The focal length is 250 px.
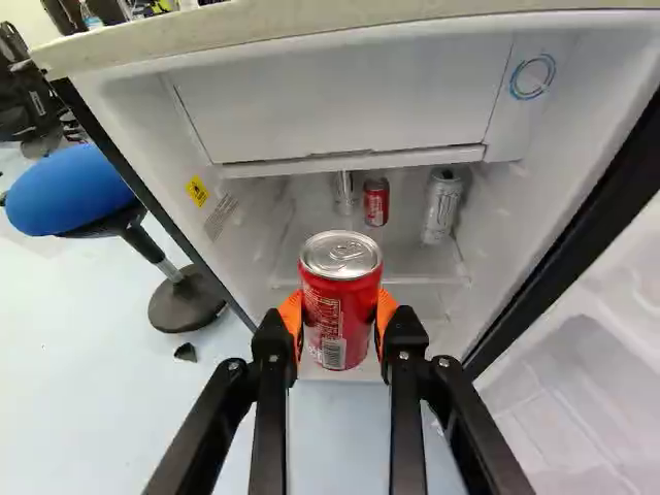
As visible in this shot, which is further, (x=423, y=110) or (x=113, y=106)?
(x=423, y=110)

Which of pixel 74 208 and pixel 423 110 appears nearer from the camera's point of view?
pixel 423 110

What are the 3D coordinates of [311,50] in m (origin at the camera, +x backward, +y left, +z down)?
(-0.163, 0.019, -0.139)

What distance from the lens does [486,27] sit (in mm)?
147

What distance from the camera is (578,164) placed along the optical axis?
0.22 m

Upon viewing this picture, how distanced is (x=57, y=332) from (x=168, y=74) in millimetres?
1315

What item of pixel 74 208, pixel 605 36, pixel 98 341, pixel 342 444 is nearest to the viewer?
pixel 605 36

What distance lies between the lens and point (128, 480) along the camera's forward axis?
617mm

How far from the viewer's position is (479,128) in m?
0.27

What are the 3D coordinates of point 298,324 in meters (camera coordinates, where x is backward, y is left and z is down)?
(-0.150, 0.025, 0.041)

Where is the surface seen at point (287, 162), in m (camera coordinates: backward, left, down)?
(-0.326, 0.070, -0.126)

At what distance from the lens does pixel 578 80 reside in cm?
21.1

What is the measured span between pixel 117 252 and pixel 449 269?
5.208 ft

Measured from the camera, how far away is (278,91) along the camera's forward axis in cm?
24.9

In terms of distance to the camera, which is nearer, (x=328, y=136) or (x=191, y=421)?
(x=191, y=421)

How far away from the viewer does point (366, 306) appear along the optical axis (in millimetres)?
134

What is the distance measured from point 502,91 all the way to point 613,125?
99 millimetres

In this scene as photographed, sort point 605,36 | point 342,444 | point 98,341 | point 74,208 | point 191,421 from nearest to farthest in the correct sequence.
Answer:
point 191,421 → point 605,36 → point 74,208 → point 342,444 → point 98,341

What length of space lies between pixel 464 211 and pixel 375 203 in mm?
175

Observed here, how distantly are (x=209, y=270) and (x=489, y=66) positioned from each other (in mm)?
401

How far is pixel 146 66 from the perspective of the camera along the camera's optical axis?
0.17 meters

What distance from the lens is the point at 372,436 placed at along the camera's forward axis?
643 millimetres
